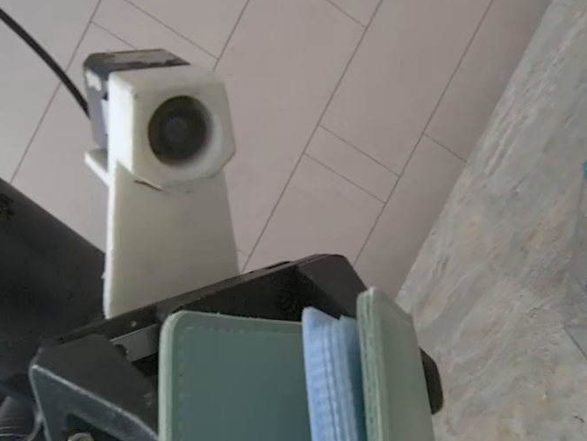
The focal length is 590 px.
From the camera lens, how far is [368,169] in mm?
752

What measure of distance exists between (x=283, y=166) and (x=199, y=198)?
0.53 meters

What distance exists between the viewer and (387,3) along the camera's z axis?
725mm

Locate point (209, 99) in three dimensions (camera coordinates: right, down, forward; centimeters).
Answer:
(-2.6, -3.6, 20.3)

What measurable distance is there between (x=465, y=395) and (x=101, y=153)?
14.76 inches

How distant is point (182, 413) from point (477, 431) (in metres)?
0.41

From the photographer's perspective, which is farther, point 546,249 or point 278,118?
point 278,118

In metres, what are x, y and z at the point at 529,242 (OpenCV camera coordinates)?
(0.211, 0.020, 0.497)

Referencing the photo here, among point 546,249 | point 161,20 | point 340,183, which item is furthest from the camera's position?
point 340,183

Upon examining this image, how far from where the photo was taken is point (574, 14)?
0.61 metres

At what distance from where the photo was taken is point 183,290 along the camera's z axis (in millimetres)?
227

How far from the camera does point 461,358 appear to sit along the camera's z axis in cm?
51.3

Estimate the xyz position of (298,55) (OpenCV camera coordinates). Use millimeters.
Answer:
(11, -180, 724)

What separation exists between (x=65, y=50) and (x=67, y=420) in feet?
1.92

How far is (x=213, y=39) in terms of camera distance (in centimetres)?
71.0

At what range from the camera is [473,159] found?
0.68m

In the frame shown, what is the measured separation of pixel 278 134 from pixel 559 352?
434 mm

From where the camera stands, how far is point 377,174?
0.75 meters

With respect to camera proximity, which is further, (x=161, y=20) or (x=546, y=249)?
(x=161, y=20)

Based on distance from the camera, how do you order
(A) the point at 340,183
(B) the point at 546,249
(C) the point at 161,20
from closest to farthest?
(B) the point at 546,249 → (C) the point at 161,20 → (A) the point at 340,183

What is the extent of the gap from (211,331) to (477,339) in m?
0.45

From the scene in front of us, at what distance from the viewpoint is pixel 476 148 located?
0.69m
